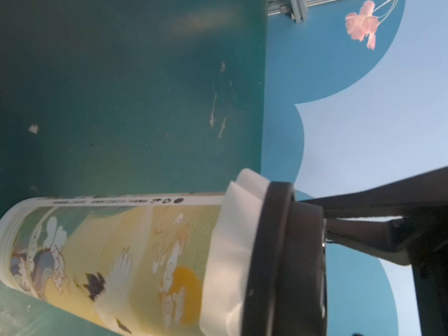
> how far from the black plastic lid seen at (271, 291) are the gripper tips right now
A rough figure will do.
3 cm
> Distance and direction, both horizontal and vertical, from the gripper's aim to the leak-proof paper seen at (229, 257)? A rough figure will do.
right by 1 cm, up by 2 cm
